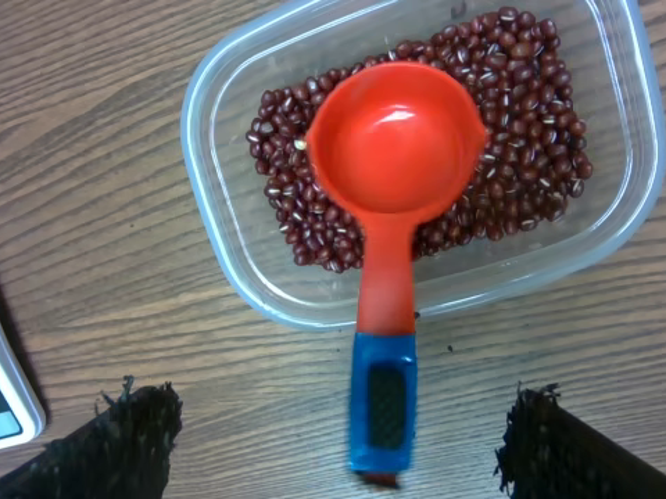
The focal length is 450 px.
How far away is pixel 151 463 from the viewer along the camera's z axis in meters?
0.081

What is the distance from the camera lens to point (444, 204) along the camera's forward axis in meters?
0.161

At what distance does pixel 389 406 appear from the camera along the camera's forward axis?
0.146 m

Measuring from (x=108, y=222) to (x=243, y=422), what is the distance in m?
0.139

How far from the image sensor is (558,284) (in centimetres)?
22.2

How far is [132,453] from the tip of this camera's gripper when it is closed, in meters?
0.041

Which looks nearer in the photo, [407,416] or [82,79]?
[407,416]

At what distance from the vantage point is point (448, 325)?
235 mm

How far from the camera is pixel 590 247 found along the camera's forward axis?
0.488ft

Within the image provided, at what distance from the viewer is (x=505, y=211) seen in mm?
186

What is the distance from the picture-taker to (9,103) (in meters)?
0.261

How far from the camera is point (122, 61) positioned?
245mm

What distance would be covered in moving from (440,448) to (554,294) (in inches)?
4.10

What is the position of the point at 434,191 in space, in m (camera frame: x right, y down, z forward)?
(0.037, -0.021, 0.163)

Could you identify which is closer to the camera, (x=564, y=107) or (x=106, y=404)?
(x=564, y=107)

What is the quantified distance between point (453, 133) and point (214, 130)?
0.289ft

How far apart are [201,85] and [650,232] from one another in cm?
21.2

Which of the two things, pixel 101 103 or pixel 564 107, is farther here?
pixel 101 103

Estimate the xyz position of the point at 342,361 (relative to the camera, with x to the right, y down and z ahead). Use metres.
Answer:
(0.005, 0.062, 0.248)

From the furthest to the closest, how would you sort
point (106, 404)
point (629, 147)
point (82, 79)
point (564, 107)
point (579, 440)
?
1. point (106, 404)
2. point (82, 79)
3. point (564, 107)
4. point (629, 147)
5. point (579, 440)

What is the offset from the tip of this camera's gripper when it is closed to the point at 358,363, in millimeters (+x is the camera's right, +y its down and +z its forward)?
(6, 3, 53)

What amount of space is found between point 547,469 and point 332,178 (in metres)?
0.118

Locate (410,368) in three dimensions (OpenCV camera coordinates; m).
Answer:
(0.025, 0.039, 0.147)

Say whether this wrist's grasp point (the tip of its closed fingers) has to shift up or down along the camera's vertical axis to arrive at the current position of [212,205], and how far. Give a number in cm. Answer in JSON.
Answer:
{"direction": "up", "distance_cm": 5.1}

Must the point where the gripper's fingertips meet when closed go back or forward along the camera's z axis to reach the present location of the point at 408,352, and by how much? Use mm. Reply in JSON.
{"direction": "forward", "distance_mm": 52}

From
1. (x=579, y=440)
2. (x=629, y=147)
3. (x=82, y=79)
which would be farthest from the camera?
(x=82, y=79)

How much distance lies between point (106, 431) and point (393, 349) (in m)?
0.093
